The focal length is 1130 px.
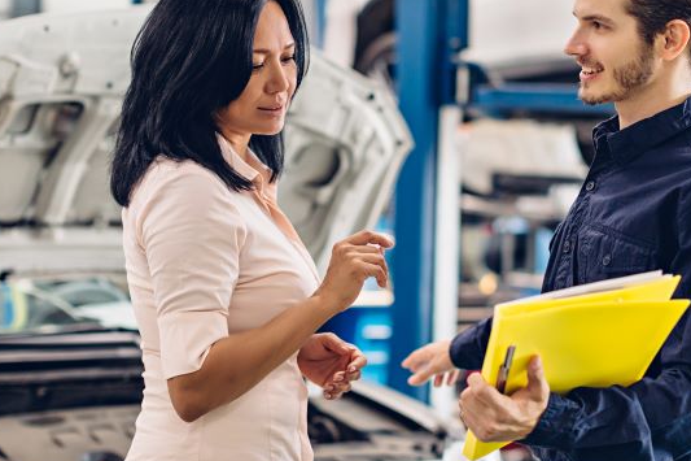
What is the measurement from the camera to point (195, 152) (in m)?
1.46

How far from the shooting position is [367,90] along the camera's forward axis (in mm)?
2969

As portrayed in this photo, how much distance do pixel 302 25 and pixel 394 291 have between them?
3.14 metres

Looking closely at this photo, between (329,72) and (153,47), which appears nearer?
(153,47)

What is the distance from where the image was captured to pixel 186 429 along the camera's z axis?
1.44 m

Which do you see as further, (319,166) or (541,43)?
(541,43)

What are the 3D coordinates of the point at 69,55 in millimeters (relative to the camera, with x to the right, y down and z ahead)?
(-629, -400, 2613)

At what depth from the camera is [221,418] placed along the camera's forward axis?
144 centimetres

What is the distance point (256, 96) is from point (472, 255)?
11.0 meters

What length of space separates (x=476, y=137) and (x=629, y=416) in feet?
25.4

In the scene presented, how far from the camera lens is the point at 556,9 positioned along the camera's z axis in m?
4.56

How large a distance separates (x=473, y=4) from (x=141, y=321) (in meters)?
3.77

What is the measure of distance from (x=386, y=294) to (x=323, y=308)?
21.6 feet

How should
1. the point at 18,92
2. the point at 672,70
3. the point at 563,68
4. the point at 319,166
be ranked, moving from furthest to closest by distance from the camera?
the point at 563,68 > the point at 319,166 > the point at 18,92 > the point at 672,70

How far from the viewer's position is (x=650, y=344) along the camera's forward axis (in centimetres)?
129

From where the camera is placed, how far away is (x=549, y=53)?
15.1 feet

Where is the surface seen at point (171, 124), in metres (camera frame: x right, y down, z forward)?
(-0.22, -0.14, 1.47)

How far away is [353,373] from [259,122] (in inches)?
16.3

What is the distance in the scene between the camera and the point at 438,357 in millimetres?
1782

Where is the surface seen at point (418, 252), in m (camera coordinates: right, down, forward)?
(0.30, 0.09, 4.64)

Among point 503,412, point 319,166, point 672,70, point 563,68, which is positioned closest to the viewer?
point 503,412

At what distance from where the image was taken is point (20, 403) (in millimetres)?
3084

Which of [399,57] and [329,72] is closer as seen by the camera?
[329,72]
